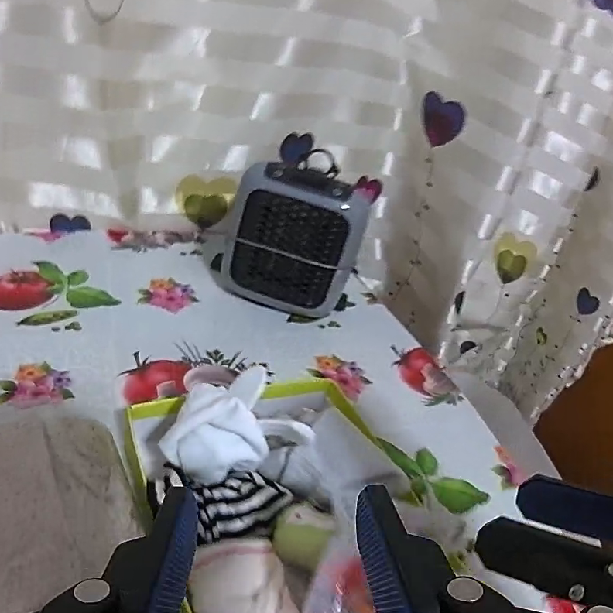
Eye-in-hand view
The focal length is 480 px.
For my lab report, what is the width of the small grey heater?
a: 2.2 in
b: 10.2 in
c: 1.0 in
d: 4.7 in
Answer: d
